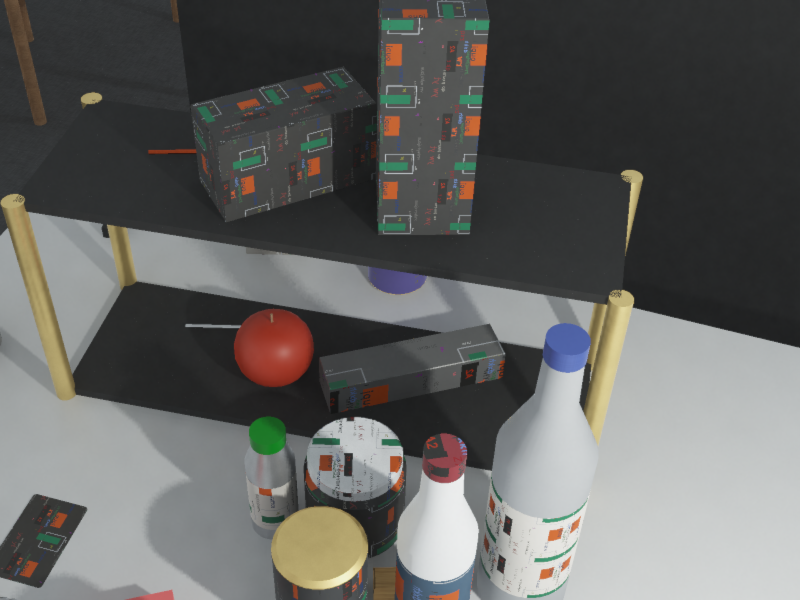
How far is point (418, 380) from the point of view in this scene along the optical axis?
1047 millimetres

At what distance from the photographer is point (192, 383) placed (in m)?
1.067

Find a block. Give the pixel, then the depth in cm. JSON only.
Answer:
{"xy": [384, 583], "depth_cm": 89.5}

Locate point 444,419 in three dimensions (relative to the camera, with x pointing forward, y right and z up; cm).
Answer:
(104.2, 4.3, -11.6)

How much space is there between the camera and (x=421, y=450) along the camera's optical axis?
39.91 inches

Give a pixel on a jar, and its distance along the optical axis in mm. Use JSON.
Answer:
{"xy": [359, 476], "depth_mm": 878}

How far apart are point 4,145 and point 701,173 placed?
1.604 metres

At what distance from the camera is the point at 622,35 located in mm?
1343

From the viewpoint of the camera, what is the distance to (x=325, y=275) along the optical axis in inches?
47.31

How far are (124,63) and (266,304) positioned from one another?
5.548 ft

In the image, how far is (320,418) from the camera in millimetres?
1039

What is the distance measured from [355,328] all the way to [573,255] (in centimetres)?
32.8

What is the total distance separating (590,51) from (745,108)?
20.8cm

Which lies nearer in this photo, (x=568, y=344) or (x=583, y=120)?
(x=568, y=344)

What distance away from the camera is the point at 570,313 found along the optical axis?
1.168 metres

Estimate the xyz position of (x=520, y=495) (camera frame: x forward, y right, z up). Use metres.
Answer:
(0.783, 0.088, -0.143)

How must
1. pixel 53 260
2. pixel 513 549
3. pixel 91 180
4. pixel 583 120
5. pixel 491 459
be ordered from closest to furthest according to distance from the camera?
1. pixel 513 549
2. pixel 91 180
3. pixel 491 459
4. pixel 53 260
5. pixel 583 120

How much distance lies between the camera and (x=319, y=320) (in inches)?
44.74

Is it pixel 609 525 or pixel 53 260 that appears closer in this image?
pixel 609 525
